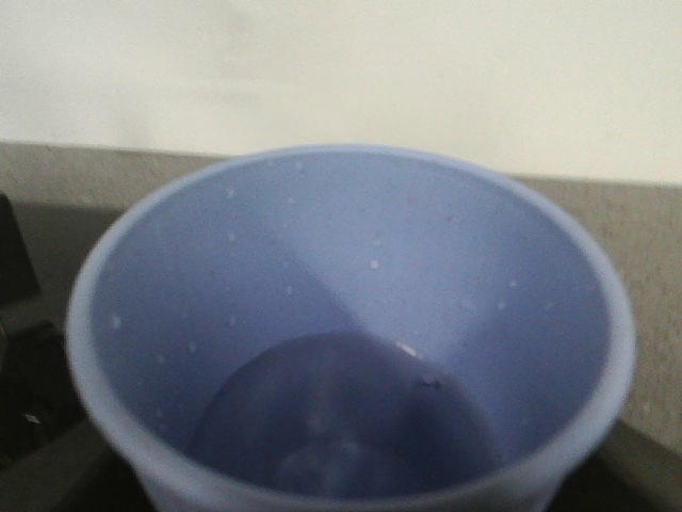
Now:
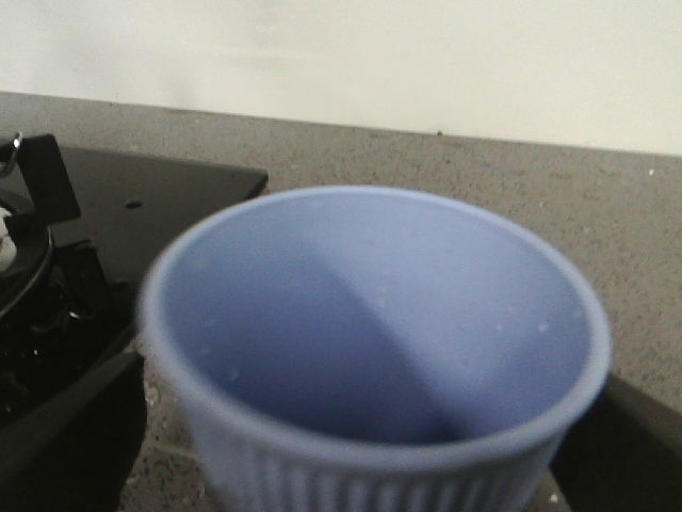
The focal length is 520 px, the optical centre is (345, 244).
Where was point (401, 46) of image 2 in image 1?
[388, 74]
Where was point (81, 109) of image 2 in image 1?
[12, 155]
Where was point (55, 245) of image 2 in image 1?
[8, 333]
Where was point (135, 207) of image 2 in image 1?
hidden
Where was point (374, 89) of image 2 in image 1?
[358, 120]
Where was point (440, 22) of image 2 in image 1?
[431, 48]
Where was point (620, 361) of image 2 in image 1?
out of view
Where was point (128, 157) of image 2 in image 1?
[82, 211]
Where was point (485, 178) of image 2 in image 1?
hidden
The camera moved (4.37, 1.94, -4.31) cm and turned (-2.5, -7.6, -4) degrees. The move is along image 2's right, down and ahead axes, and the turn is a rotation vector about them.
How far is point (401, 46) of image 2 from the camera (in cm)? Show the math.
Same point in image 1: (388, 74)
Lens distortion: small
Without the rotation = (388, 74) rotated by (2.5, 7.6, 4) degrees = (473, 50)
Shift in x = 473 − 401 = 72 px
Pixels from centre = 473 − 345 = 128 px
Depth = (focal length × move right − pixels from centre × move ahead) / shift = (520 × 4.37 − 128 × (-4.31)) / 72 = (2272.4 − (-551.68)) / 72 = 2824.08 / 72 = 39.2 cm
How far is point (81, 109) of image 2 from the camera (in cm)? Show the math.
Same point in image 1: (12, 155)
Lens distortion: small
Without the rotation = (12, 155) rotated by (2.5, 7.6, 4) degrees = (107, 119)
Shift in x = 107 − 81 = 26 px
Pixels from centre = 107 − 345 = -238 px
Depth = (focal length × move right − pixels from centre × move ahead) / shift = (520 × 4.37 − (-238) × (-4.31)) / 26 = (2272.4 − 1025.78) / 26 = 1246.62 / 26 = 47.9 cm
